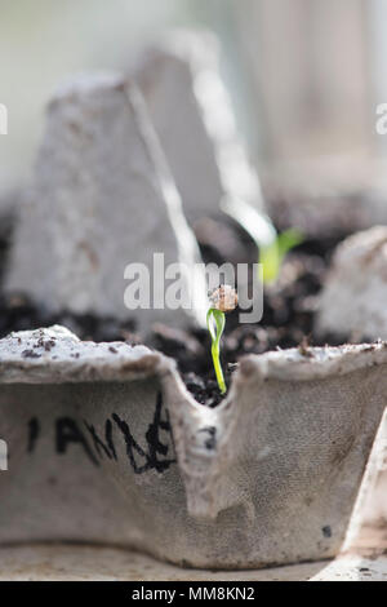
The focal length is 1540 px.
At what distance from the camera does the pointed cardboard cone at (x=105, y=212) appear, in cm?
Answer:
26.3 cm
Measure the width of the pointed cardboard cone at (x=105, y=212) from the image. [cm]
Answer:
2.8 cm
